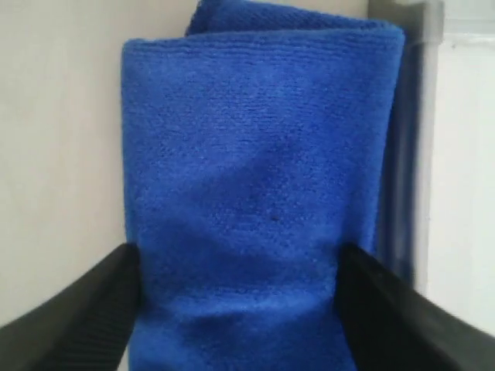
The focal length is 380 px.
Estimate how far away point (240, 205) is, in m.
0.107
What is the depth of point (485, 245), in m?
0.139
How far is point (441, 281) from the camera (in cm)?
13.9
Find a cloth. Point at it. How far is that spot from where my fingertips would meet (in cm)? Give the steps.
Where the fingertips would meet: pixel (244, 271), depth ≈ 12.0 cm
Cloth: pixel (255, 178), depth ≈ 10.6 cm
Ahead = object depth - fingertip depth = 10.6 - 12.0 = -1.4 cm
Right of the fingertips ≈ 0.3 cm
Down from the fingertips ≈ -2.9 cm
Distance = √(ahead² + right² + down²) = √((-1.4)² + 0.3² + (-2.9)²) = 3.2 cm
